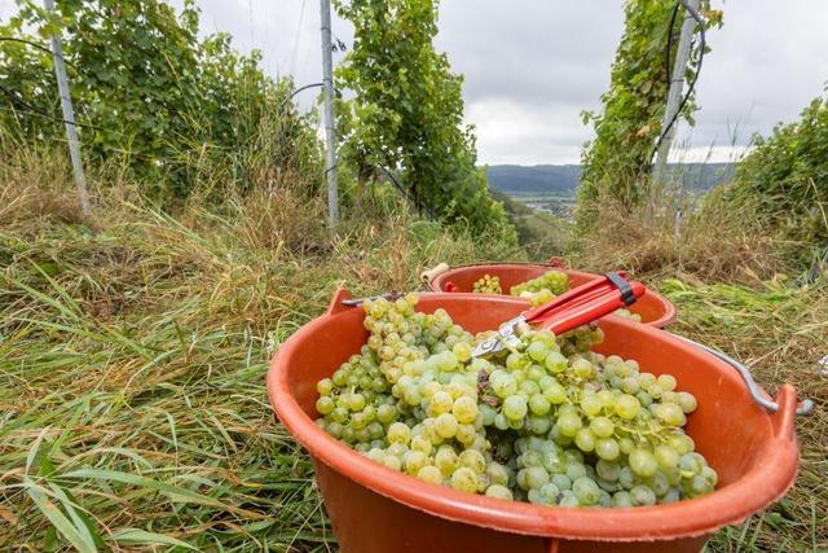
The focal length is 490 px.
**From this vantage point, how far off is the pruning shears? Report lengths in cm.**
44.9 cm

